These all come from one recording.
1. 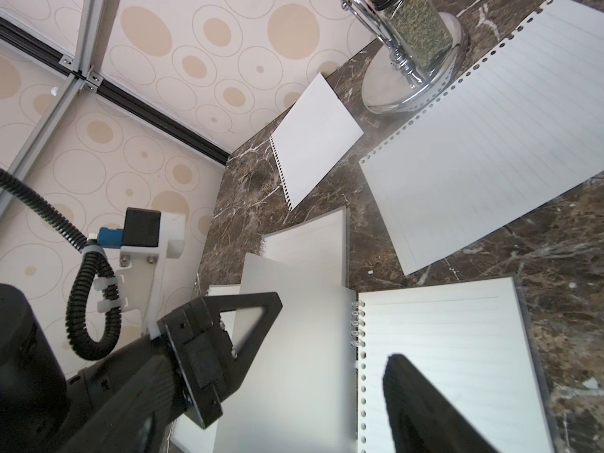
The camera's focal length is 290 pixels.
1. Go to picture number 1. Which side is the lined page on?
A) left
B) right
B) right
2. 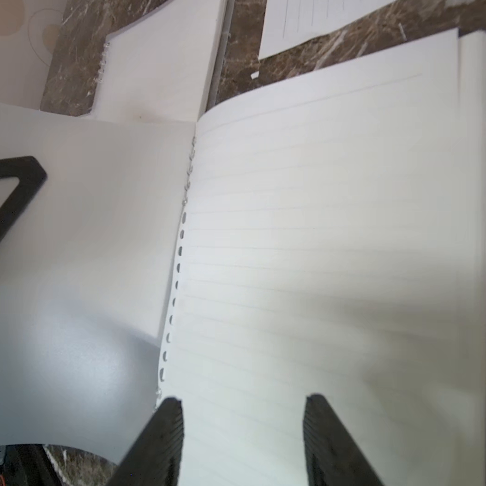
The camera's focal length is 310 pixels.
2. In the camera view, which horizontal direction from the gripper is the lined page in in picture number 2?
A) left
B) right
B) right
